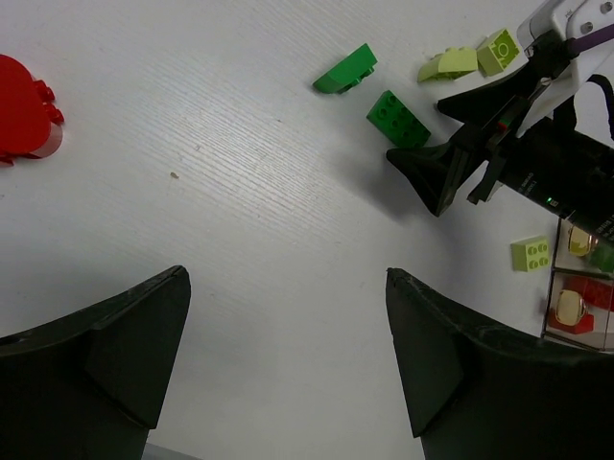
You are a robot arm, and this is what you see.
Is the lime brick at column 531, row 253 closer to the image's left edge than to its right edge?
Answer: no
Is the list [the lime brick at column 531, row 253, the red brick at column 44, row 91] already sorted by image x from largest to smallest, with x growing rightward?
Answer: yes
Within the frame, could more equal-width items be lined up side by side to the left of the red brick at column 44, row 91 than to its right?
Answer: no
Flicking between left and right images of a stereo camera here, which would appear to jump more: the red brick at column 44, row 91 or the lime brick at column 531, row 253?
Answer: the red brick
